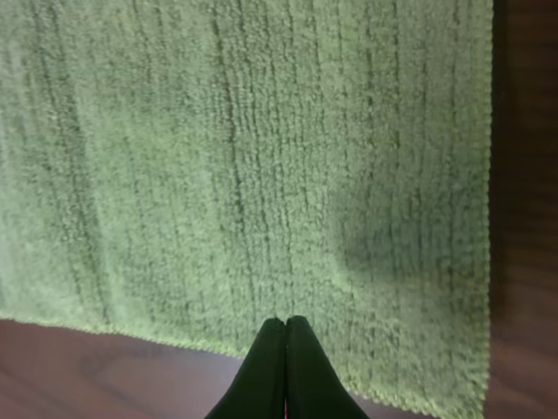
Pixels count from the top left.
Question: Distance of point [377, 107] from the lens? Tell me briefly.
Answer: Along the camera's viewing axis, point [377, 107] is 10.2 centimetres out.

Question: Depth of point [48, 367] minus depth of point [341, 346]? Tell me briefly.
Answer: In this image, point [48, 367] is behind point [341, 346] by roughly 7.3 centimetres.

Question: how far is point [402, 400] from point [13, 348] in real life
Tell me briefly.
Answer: The distance from point [13, 348] to point [402, 400] is 19.8 centimetres.

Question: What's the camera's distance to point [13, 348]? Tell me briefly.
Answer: Along the camera's viewing axis, point [13, 348] is 19.8 centimetres out.

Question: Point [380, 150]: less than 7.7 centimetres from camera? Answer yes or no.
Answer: no

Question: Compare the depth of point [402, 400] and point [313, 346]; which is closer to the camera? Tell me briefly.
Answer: Comparing point [402, 400] and point [313, 346], the smaller distance from the camera belongs to point [313, 346].

